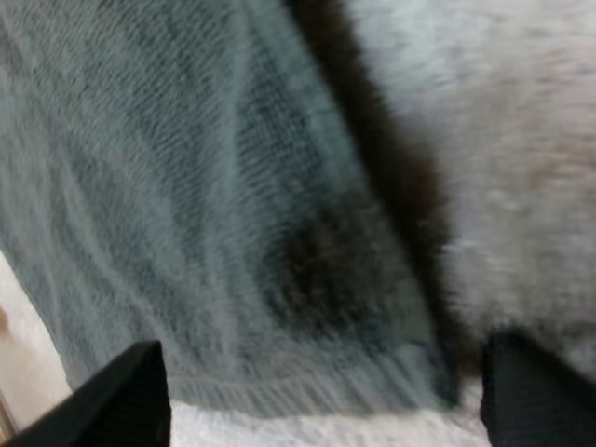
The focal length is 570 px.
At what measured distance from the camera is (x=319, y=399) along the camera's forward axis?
0.148 meters

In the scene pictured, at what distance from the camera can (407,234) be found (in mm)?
114

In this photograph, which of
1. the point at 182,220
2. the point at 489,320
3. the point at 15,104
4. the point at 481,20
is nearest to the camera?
the point at 481,20

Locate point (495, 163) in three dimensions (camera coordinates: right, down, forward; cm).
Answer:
(3.2, -1.2, 9.6)

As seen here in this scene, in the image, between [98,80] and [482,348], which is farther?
[98,80]

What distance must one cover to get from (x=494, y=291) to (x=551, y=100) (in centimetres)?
3.7

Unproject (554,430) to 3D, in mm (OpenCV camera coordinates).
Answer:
(33, 26, 75)

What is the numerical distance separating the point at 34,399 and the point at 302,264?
1.449 feet

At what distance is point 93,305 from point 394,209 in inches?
7.83

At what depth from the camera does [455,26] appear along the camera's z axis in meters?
0.091

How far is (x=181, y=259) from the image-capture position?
17.5 cm

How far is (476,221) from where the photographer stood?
0.337 ft

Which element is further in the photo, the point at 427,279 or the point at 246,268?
the point at 246,268

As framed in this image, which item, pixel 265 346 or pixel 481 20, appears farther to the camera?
pixel 265 346

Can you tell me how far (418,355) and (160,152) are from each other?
96mm

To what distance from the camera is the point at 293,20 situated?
0.112 meters

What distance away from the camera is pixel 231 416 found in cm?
21.2

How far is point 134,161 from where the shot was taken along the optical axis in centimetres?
18.0

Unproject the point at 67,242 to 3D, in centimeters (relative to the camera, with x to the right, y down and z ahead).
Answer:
(-10.9, 0.5, 26.1)

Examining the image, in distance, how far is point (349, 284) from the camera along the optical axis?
0.126 meters

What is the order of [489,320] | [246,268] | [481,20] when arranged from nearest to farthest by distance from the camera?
[481,20]
[489,320]
[246,268]

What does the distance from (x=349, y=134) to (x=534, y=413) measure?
0.201 feet

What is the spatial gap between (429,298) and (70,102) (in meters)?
0.149
